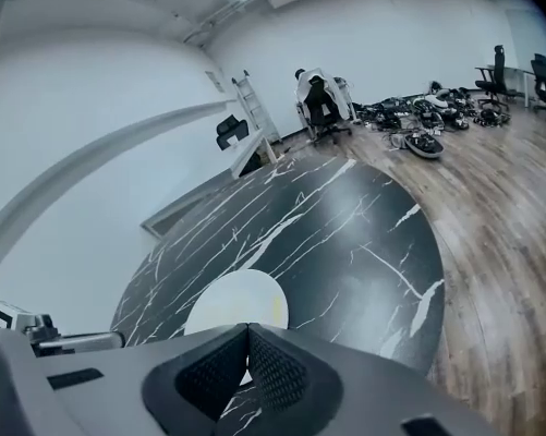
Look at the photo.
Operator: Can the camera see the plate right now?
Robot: yes
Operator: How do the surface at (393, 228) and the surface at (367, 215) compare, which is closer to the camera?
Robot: the surface at (393, 228)
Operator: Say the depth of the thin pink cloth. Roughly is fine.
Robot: thin pink cloth not visible
